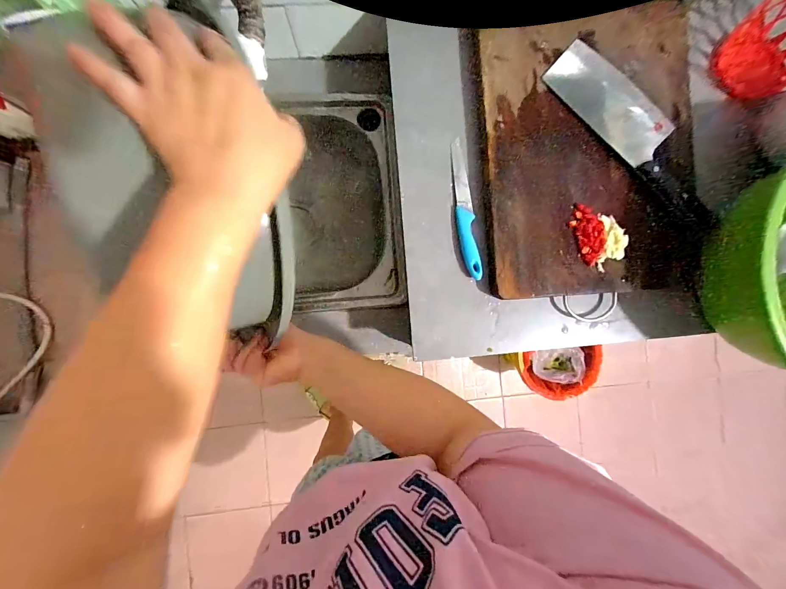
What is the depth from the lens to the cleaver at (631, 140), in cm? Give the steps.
Edges: (551, 64), (700, 210)
Real size across the line of sight ≈ 27.9 cm
Apparent size = √((700 - 551)² + (210 - 64)²) = 209 px
Focal length ≈ 330 px
Distance from the camera = focal length · real size / apparent size = 330 · 27.9 / 209 = 44.1 cm
